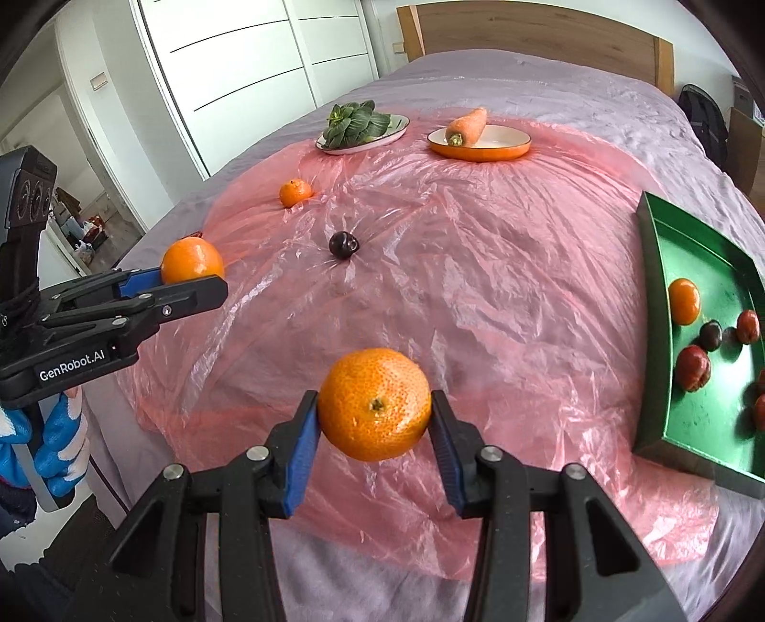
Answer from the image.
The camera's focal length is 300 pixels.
From the image, the width of the orange at pixel (376, 394) is estimated at 4cm.
The estimated depth of the orange at pixel (376, 394) from the camera is 10cm.
